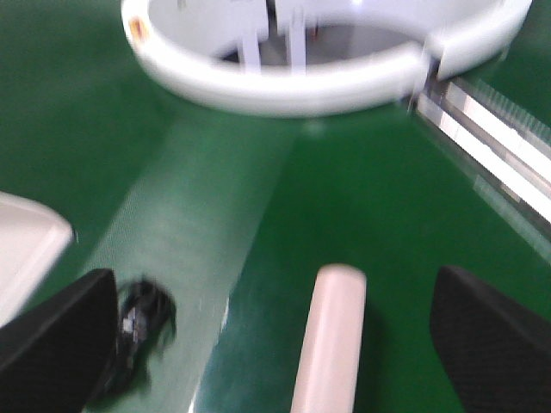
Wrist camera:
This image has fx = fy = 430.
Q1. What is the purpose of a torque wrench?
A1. A torque wrench is used to tighten a fastener to a specified torque.

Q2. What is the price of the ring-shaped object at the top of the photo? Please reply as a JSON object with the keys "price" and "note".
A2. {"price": null, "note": "The price cannot be determined from the photo."}

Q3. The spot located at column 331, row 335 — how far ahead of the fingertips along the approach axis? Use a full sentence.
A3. Depth-wise, along the approach, the spot located at column 331, row 335 lies in front of the fingers by 5.5 inches.

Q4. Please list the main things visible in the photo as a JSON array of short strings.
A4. ["dark green surface", "white ring-shaped object", "pale pink elongated object", "small black object", "pale object at the left edge", "long light-coloured strips at the right", "dark gripper fingers"]

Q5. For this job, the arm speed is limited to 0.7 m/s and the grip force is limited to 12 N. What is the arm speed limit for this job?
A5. 0.7 m/s

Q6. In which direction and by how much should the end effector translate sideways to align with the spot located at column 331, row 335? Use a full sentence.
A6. The TCP must translate sideways to align with the spot located at column 331, row 335, by 1.6 inches right.

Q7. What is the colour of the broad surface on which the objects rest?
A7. The surface is dark green.

